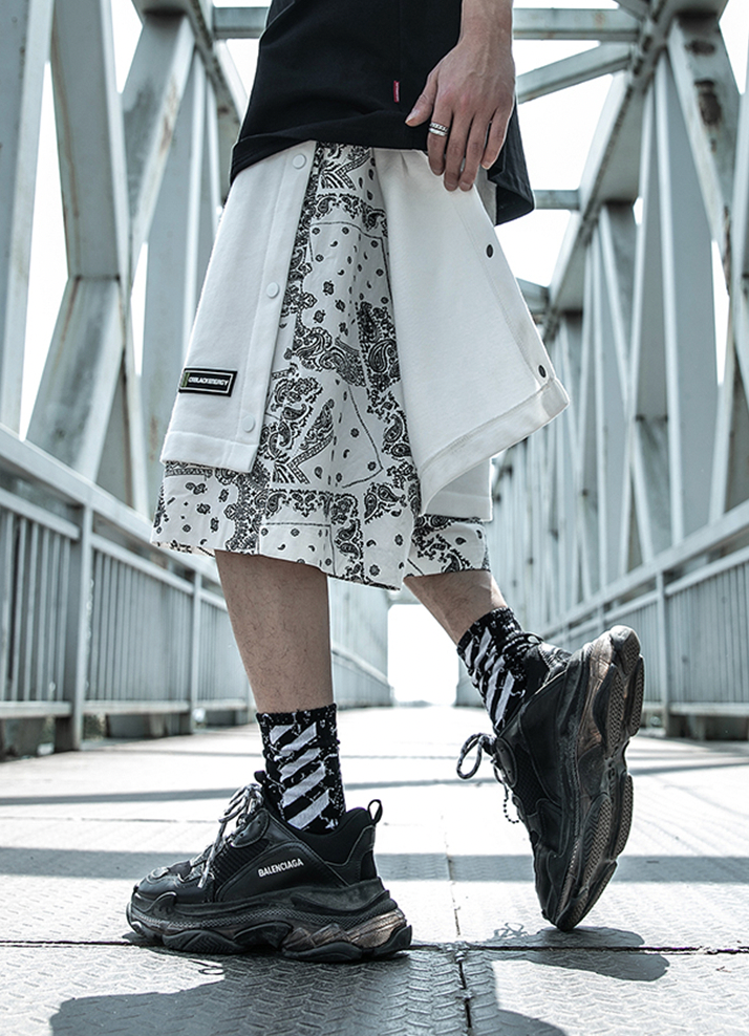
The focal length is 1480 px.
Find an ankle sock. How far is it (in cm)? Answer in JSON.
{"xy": [303, 767], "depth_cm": 159.3}
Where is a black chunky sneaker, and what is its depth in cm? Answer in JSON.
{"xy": [573, 769], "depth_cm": 159.4}
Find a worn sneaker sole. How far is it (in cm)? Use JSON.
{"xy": [598, 767], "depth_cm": 158.5}
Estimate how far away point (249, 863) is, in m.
1.582
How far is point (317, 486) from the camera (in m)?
1.630
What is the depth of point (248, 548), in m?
1.590
